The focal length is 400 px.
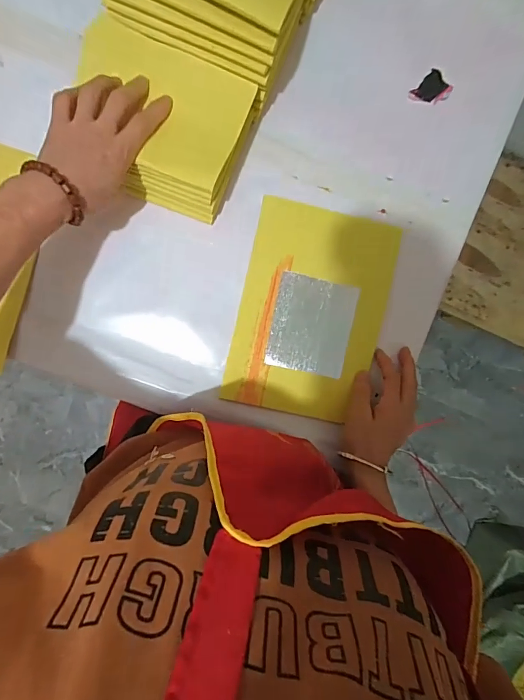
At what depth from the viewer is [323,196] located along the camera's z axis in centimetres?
44.9

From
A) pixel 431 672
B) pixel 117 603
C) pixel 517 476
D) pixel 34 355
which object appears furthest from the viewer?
pixel 517 476

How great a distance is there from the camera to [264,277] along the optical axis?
1.455 feet

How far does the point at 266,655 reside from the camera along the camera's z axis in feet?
0.539

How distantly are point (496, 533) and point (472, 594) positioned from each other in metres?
1.379

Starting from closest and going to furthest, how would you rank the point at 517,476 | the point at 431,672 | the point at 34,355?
the point at 431,672, the point at 34,355, the point at 517,476

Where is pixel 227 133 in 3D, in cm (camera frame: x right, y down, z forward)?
(-3.3, -21.0, 39.2)

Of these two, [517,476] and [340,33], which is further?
[517,476]

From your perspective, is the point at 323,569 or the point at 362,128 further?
the point at 362,128

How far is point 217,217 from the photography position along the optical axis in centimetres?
44.3

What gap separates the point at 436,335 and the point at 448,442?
384mm

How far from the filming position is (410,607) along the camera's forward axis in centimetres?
20.7

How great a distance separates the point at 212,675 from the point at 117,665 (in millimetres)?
34

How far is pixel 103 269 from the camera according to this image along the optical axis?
0.436 meters

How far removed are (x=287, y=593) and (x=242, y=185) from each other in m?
0.392

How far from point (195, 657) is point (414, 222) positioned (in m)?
0.447

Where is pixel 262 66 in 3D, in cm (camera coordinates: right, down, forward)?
(0.0, -26.0, 37.1)

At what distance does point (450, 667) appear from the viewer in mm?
195

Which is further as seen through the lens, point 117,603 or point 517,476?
point 517,476

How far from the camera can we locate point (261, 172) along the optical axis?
0.447 meters

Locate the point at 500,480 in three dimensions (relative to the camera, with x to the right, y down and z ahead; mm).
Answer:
(847, 465, 1437)

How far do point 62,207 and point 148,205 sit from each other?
0.117 metres

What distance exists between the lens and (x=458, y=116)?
458 mm
